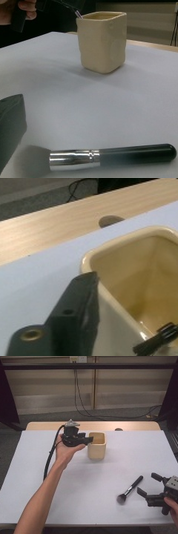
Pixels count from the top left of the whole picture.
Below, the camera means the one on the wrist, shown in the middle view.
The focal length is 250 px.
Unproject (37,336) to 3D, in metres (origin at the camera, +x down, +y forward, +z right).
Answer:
(0.019, 0.070, -0.014)

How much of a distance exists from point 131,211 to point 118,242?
11.18 inches

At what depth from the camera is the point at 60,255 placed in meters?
0.30

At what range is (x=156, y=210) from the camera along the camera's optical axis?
395mm

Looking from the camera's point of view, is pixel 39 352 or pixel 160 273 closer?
pixel 39 352

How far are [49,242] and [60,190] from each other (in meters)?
1.44

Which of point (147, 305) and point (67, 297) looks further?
point (147, 305)

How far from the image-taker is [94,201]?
1.424 ft

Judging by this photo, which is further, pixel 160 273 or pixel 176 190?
pixel 176 190

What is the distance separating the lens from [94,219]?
1.297 feet

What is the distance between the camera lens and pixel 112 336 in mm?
130

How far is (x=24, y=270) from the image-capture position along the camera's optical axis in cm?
27.7

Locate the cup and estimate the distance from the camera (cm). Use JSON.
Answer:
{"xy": [152, 309], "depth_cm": 22.4}

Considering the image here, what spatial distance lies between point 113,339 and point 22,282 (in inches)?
6.22

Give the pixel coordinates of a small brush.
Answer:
(163, 337)

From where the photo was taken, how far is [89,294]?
0.09 m

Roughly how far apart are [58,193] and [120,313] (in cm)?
166.3

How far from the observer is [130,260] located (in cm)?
17.8

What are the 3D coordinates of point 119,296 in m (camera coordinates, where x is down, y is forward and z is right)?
(0.025, 0.203, 0.026)
